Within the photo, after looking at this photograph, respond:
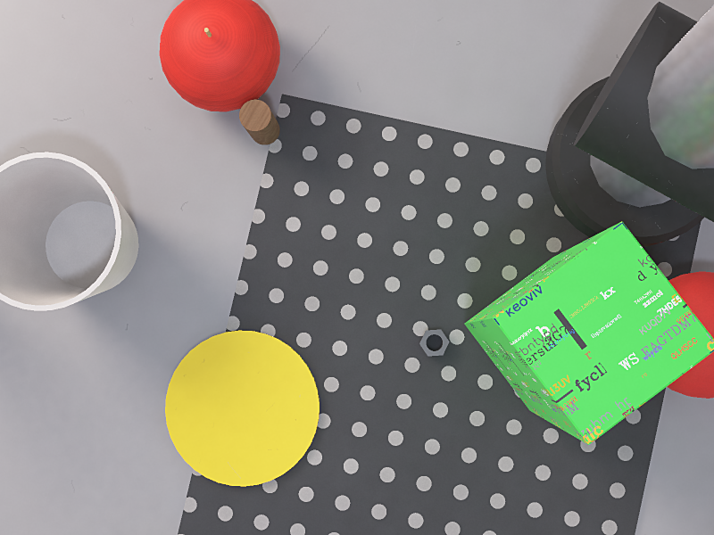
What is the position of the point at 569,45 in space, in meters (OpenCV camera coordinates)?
(0.136, -0.142, 0.646)

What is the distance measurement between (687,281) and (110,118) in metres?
0.373

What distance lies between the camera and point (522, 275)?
2.084 feet

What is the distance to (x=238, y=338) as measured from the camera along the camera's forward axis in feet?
2.088

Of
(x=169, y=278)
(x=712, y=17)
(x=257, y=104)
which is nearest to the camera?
(x=712, y=17)

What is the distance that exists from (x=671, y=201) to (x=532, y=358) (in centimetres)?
21.4

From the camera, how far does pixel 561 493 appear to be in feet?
2.051

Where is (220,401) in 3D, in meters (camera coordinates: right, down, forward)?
(-0.085, 0.084, 0.634)

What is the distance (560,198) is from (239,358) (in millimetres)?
222

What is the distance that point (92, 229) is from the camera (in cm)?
64.7

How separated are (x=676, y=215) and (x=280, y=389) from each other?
26.3cm

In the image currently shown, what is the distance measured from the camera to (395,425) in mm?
632

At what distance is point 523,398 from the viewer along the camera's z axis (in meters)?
0.604

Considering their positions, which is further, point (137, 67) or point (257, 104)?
point (137, 67)

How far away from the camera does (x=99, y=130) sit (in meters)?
0.656

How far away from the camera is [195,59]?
58.9cm
